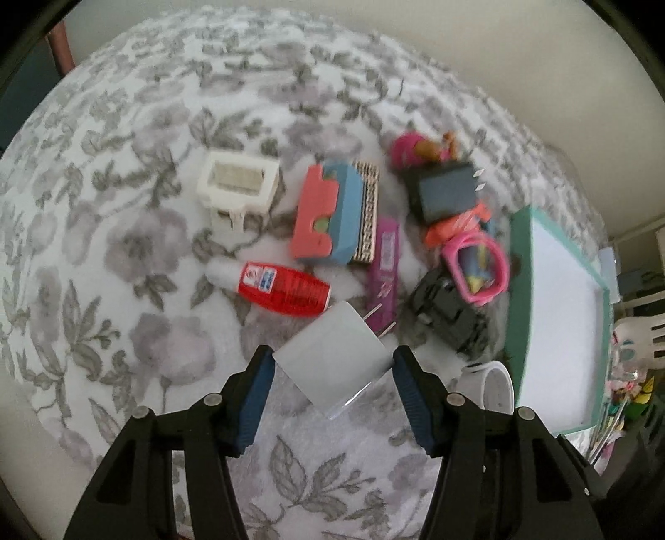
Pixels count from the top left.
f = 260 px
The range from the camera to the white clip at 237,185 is 14.6 centimeters.
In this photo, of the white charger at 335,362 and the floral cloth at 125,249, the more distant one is the floral cloth.
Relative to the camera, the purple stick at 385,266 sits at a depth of 16.6 centimeters.
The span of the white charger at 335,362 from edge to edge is 4.1 centimeters.
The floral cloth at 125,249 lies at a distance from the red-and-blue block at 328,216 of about 14.7 centimeters.
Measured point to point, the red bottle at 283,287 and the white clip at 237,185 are 7.2 centimeters apart.
